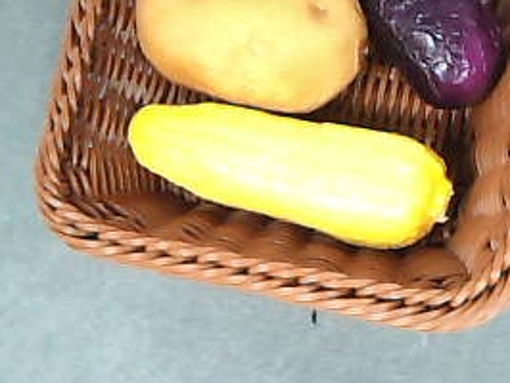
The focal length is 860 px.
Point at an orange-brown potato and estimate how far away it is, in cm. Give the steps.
Position in the image: (238, 25)
Edge pixels: (137, 0), (364, 57)
Apparent size = √((364 − 137)² + (57 − 0)²) = 234 px
Physical size ≈ 9.1 cm
Depth = focal length × physical size ÷ apparent size = 860 × 9.1 ÷ 234 = 33.4 cm
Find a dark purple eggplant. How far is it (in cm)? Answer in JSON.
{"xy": [430, 16], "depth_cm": 31.9}
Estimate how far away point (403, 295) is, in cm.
29.5
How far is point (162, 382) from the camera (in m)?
0.38
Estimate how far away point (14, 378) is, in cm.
40.1
